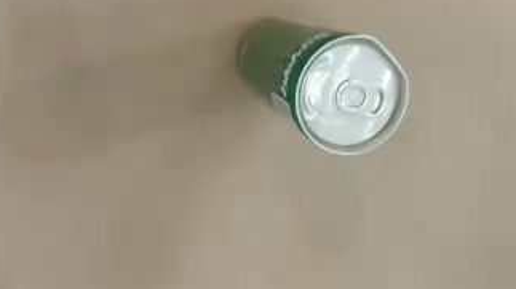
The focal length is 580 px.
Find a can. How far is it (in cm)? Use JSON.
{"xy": [337, 82], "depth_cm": 23.8}
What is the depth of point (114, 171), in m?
0.345
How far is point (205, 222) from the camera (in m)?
0.377
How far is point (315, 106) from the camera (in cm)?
23.9
